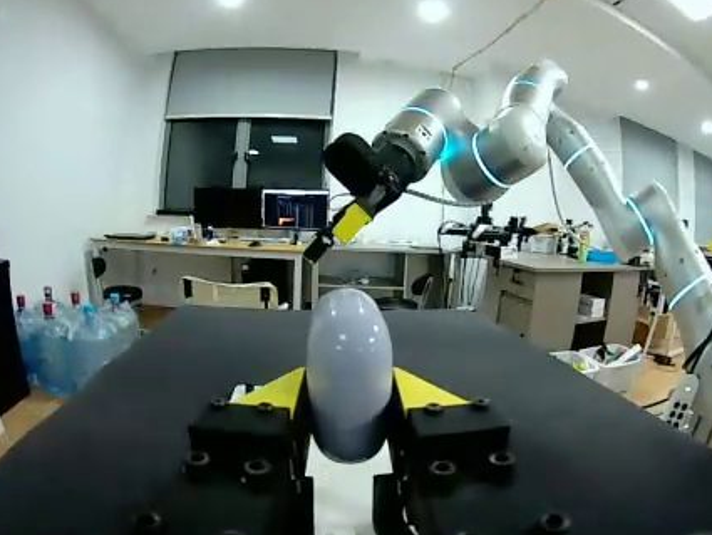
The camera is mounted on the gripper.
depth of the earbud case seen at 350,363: 9.2 cm
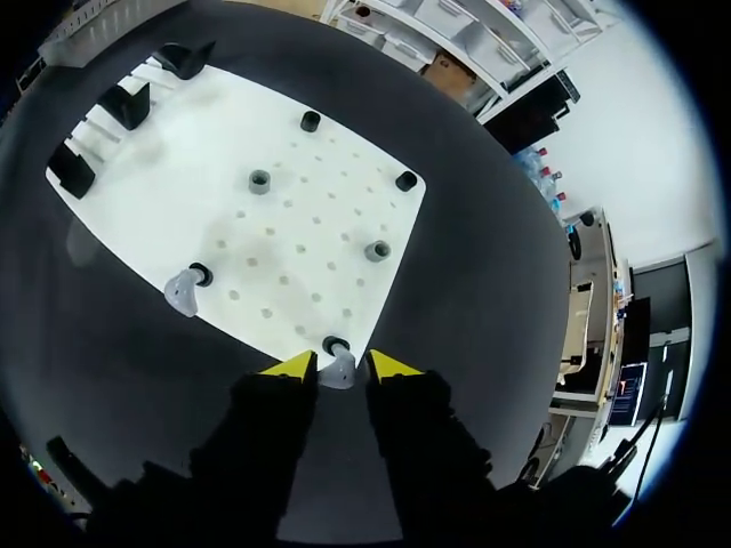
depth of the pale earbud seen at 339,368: 9.8 cm
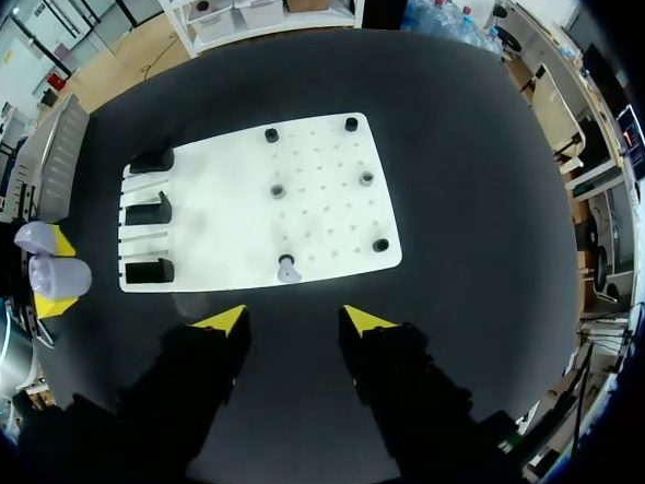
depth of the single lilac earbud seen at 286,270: 16.2 cm
